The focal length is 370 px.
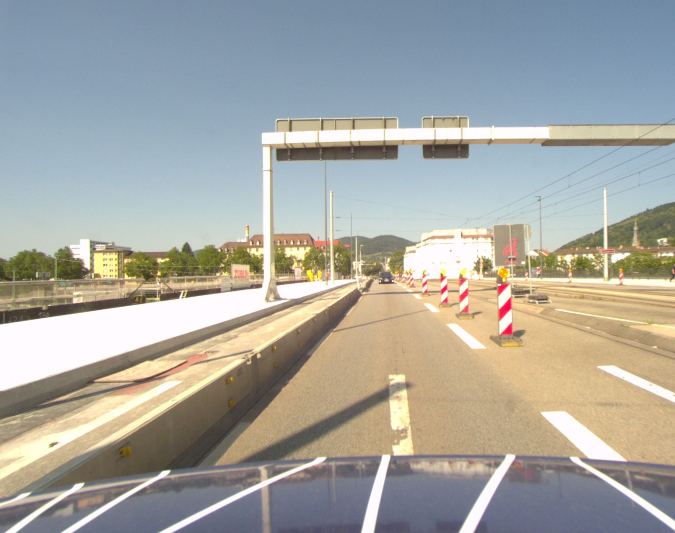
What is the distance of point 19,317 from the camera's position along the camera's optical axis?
12.1 m

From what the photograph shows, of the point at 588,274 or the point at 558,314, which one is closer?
the point at 558,314

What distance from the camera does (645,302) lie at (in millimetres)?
11689

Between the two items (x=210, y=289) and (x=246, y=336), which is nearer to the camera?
(x=246, y=336)

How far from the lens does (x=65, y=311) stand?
13569 mm

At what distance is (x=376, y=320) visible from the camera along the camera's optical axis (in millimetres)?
11843

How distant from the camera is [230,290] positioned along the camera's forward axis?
2621cm

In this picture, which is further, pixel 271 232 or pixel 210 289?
pixel 210 289

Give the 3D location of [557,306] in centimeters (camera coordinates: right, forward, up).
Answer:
(775, 1191, -138)

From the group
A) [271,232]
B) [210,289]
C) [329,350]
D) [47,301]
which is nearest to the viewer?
[329,350]

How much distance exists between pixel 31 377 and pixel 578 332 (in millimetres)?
10308

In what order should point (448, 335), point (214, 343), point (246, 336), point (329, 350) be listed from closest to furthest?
point (329, 350) → point (448, 335) → point (214, 343) → point (246, 336)

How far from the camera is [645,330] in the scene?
7.05m

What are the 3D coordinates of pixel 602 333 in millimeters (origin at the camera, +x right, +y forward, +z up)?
(5823, 7292, -1468)

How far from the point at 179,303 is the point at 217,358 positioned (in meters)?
10.7

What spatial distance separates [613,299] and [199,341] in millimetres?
14744

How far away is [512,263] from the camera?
54.6 feet

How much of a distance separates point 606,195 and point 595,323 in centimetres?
3545

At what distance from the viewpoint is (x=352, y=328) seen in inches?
414

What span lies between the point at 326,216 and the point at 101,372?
29063 millimetres

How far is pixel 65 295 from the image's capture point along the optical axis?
44.9 feet

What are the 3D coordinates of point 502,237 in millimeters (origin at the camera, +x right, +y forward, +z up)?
(7982, 16714, 1430)

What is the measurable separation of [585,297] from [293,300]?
43.3 ft
